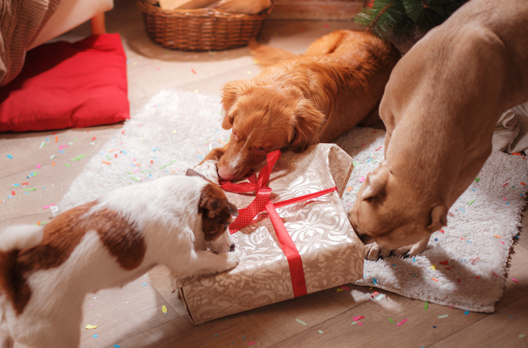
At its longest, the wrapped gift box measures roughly 44.0 centimetres.
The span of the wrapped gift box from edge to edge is 28.7 centimetres.
